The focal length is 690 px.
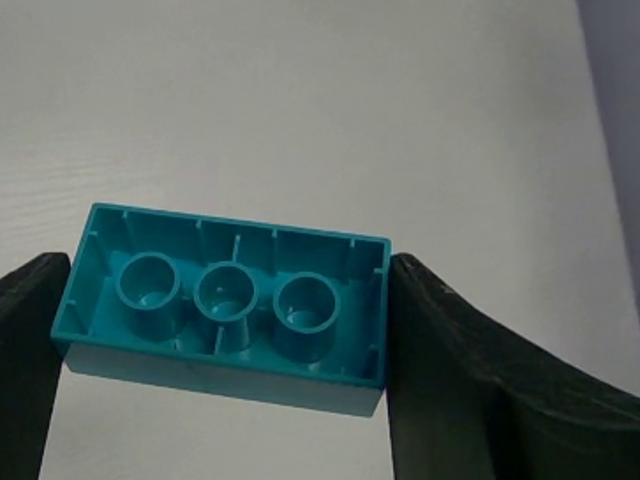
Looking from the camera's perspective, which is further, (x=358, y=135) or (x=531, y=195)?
(x=531, y=195)

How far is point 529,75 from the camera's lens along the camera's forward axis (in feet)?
2.185

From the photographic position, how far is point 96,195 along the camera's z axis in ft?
1.195

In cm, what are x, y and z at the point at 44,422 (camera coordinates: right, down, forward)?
(-5.2, 3.5, 12.9)

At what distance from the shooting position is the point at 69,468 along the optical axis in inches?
13.64

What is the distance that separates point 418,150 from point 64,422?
13.11 inches

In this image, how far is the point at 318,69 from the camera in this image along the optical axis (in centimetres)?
48.2

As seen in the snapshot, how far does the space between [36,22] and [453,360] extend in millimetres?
331

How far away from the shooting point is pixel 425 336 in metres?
0.104

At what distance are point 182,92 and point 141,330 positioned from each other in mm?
300

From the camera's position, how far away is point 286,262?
14.1 centimetres

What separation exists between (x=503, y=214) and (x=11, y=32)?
0.433 metres

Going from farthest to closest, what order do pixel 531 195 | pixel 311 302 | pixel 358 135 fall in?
pixel 531 195
pixel 358 135
pixel 311 302

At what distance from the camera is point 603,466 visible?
55 millimetres

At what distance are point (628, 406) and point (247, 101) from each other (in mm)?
385

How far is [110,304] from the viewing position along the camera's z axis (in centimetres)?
13.6

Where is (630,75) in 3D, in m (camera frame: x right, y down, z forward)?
(0.334, -0.180, 0.773)

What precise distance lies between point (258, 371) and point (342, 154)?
0.379m

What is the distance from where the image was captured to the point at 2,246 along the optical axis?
12.94 inches

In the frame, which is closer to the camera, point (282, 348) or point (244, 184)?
point (282, 348)

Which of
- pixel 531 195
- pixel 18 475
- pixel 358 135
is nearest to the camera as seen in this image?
pixel 18 475

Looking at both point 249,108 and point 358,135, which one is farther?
point 358,135

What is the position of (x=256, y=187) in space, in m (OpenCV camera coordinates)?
(-0.041, -0.033, 0.438)
